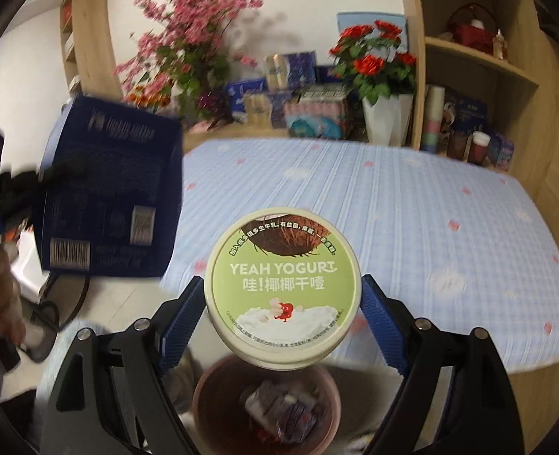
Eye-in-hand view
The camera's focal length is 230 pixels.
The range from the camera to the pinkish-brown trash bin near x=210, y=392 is 34.5 cm.
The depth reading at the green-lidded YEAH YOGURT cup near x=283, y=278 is 10.8 cm.
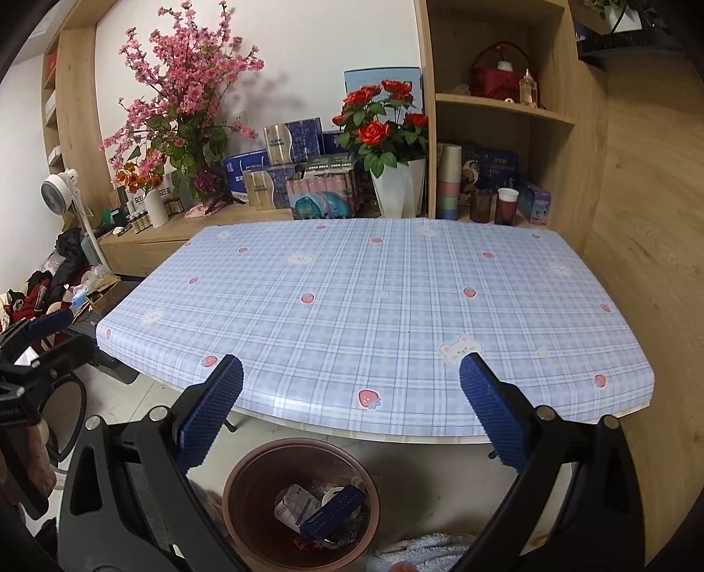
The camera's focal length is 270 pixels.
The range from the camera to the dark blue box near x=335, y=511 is 32.8 cm.
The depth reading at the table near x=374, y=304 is 46.8 cm.
